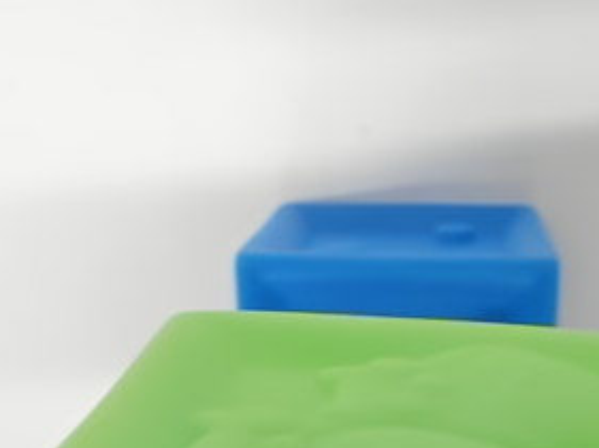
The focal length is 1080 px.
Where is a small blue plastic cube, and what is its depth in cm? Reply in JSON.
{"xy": [482, 263], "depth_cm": 17.1}
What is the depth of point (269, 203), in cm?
22.5
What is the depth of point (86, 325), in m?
0.233
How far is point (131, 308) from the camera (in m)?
0.232
